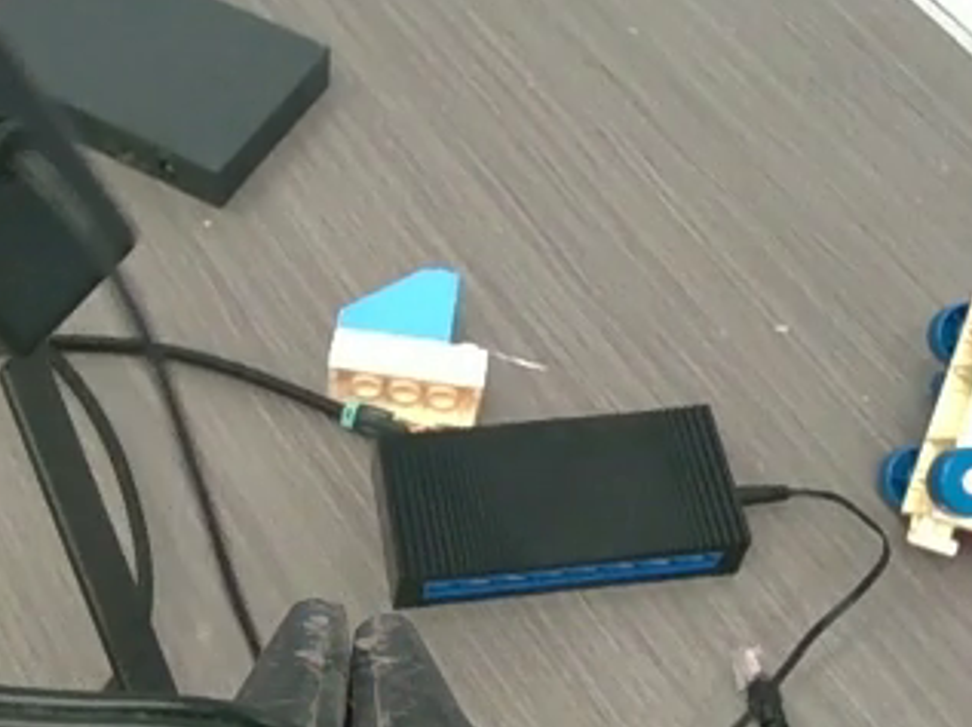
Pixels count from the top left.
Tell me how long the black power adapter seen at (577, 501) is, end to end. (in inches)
Estimated 5.5 in.
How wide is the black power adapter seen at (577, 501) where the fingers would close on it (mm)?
That'd be about 70 mm.
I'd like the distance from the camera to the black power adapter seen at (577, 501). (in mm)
That's 519 mm.
